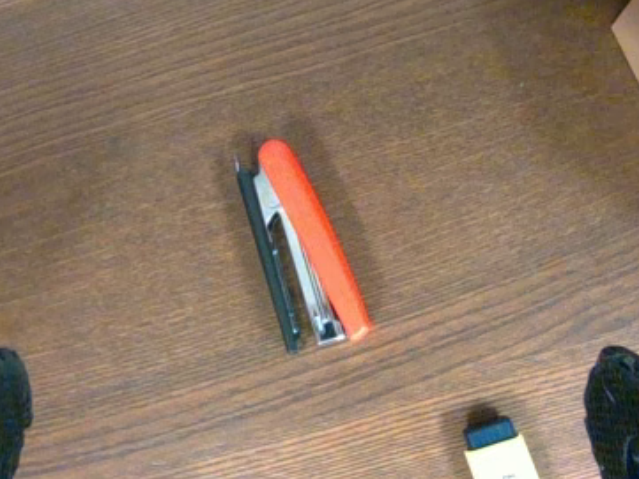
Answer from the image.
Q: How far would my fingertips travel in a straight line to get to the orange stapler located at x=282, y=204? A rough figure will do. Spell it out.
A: Eighteen centimetres.
